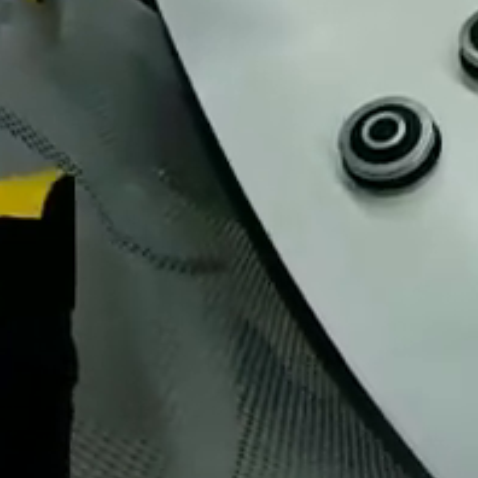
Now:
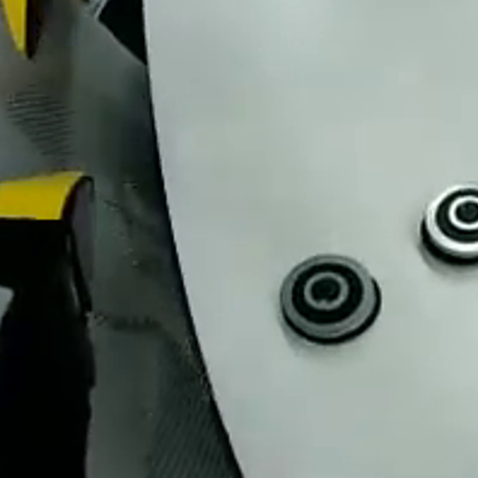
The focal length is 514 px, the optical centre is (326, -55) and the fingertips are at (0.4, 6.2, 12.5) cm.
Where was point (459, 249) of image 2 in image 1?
out of view
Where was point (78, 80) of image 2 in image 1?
[94, 29]
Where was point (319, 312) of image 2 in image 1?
[379, 152]
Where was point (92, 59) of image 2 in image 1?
[105, 11]
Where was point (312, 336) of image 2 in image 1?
[375, 182]
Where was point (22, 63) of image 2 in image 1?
[39, 12]
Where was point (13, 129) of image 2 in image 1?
[40, 68]
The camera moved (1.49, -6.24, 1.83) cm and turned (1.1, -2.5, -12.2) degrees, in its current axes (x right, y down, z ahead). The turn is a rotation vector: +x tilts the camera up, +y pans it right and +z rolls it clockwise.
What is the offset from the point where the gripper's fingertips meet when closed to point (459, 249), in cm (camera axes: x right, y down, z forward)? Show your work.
Same point in image 1: out of view, so can't triangulate
Estimated depth ≈ 19.4 cm
Right of the camera ≈ 5.9 cm
Down from the camera ≈ 13.5 cm
From the fingertips = (right, down, depth) - fingertips = (5.9, 13.5, 19.4) - (0.4, 6.2, 12.5) = (5.5, 7.3, 6.9) cm
Between the fingers? no
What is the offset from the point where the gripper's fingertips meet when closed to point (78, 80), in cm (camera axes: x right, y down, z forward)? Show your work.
Same point in image 1: (94, 29)
Lens distortion: too large to triangulate
Estimated depth ≈ 30.0 cm
Right of the camera ≈ -16.2 cm
Down from the camera ≈ 8.9 cm
From the fingertips = (right, down, depth) - fingertips = (-16.2, 8.9, 30.0) - (0.4, 6.2, 12.5) = (-16.6, 2.7, 17.5) cm
Between the fingers? no
